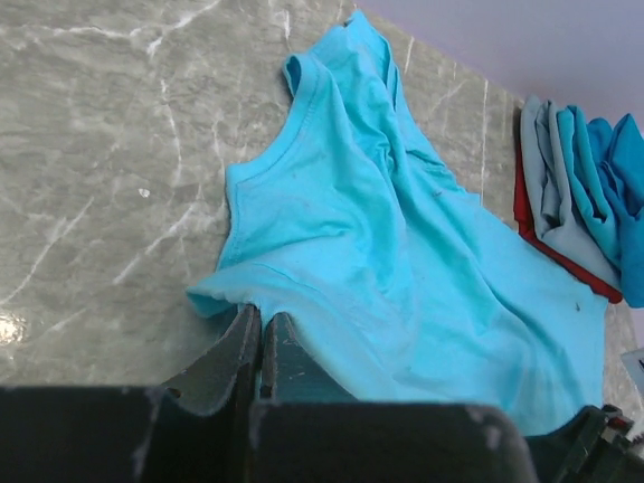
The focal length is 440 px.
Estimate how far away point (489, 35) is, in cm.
53.2
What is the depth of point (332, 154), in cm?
38.9
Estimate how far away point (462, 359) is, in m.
0.437
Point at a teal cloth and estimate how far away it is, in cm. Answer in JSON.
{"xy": [585, 186], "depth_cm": 52.9}
